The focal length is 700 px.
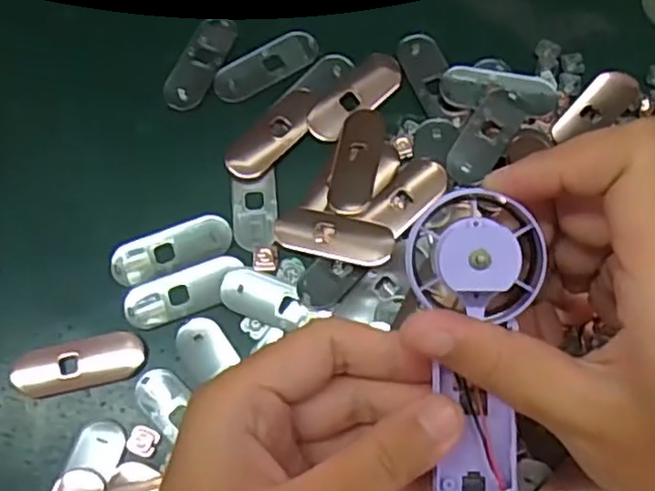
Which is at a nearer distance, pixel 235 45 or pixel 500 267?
pixel 500 267

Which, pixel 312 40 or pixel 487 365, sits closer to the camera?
pixel 487 365

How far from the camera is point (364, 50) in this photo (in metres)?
0.317

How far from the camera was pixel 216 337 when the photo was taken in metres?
0.275

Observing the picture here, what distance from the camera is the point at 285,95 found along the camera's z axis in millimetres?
311

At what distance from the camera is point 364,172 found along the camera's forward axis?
11.56 inches

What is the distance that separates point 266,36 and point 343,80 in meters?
0.043

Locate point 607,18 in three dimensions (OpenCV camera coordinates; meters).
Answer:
(0.129, -0.105, 0.322)

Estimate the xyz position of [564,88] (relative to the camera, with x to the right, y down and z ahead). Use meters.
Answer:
(0.105, -0.070, 0.308)

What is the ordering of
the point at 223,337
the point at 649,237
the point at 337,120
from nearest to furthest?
the point at 649,237
the point at 223,337
the point at 337,120

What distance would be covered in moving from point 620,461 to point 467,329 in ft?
0.177

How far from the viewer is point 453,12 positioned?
322 mm

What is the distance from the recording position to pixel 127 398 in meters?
0.270

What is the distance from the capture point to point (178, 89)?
1.026 feet

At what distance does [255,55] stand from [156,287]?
115 millimetres

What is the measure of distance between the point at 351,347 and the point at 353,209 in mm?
90

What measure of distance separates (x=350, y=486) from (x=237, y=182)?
0.496 ft

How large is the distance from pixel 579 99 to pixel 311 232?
0.437 ft

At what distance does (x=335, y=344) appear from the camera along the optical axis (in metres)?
0.212

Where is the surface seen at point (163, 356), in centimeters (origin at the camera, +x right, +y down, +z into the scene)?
(-6.4, 4.4, 27.5)

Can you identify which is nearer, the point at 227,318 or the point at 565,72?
the point at 227,318

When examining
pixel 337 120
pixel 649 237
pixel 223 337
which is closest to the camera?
pixel 649 237

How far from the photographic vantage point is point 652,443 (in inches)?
7.13
